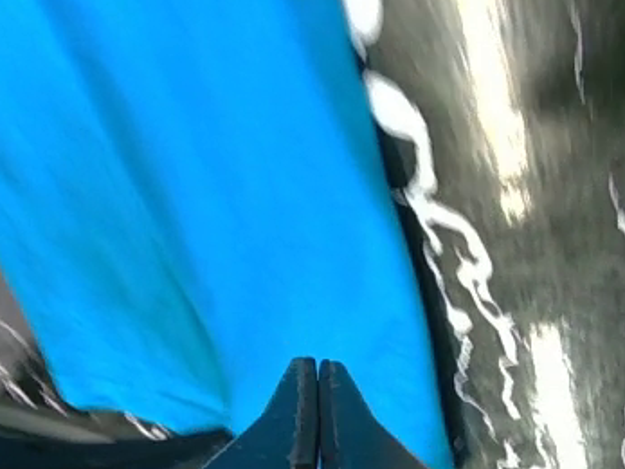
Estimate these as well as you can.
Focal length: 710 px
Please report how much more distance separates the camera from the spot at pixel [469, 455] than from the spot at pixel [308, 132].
5.1 cm.

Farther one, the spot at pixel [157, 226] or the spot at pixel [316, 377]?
The spot at pixel [157, 226].

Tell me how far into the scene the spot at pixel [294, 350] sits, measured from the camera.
25.8 cm.

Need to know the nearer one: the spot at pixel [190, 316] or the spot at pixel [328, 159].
The spot at pixel [328, 159].

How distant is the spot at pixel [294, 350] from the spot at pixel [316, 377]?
13.0 cm.

